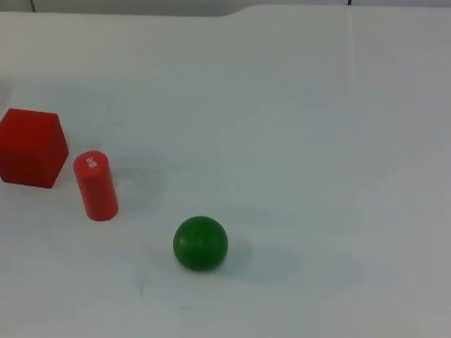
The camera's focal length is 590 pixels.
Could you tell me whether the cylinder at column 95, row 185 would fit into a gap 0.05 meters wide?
yes
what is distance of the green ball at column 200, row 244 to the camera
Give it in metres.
0.453 meters
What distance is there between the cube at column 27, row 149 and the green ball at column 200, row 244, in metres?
0.176 meters
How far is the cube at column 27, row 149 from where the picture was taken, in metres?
0.508 meters
